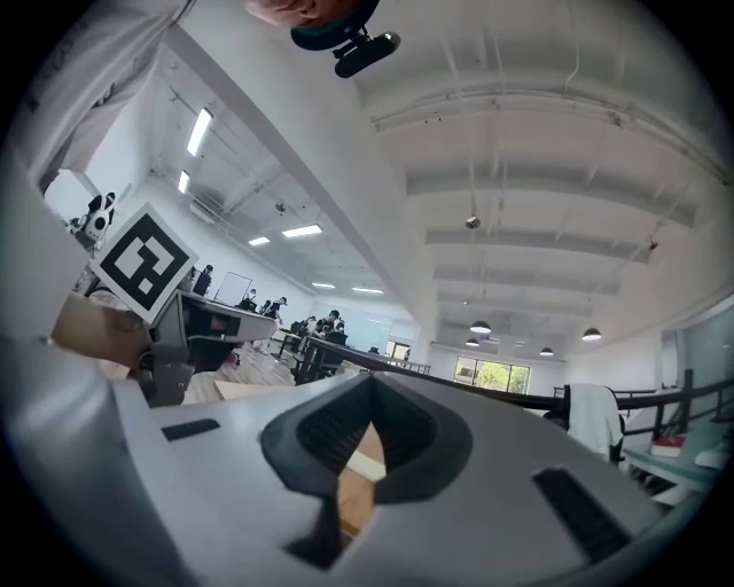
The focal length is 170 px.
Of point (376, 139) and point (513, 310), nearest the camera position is point (376, 139).
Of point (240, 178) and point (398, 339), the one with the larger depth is point (398, 339).
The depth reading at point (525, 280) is 3.3 m.
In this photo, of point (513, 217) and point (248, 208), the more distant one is point (248, 208).
